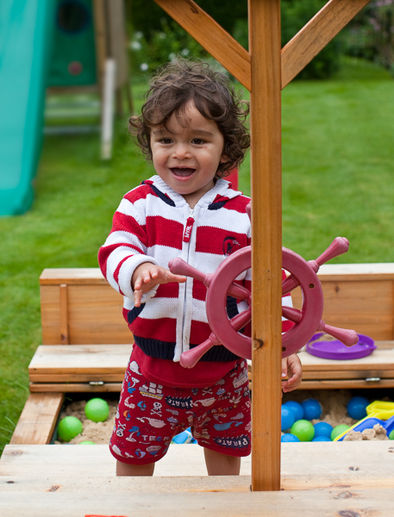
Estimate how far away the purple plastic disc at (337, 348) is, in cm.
252.5
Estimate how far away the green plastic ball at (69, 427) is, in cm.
238.3
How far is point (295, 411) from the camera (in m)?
2.53
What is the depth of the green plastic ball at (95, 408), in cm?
248.2
